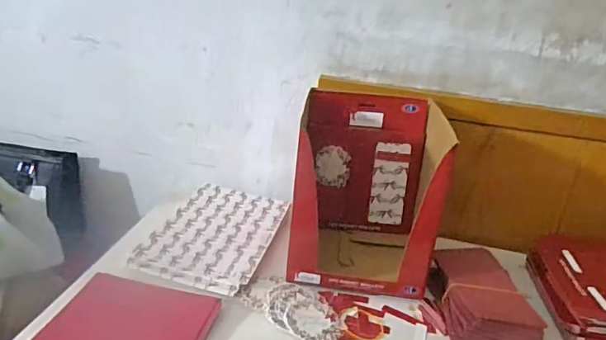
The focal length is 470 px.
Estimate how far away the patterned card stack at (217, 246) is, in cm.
77.4
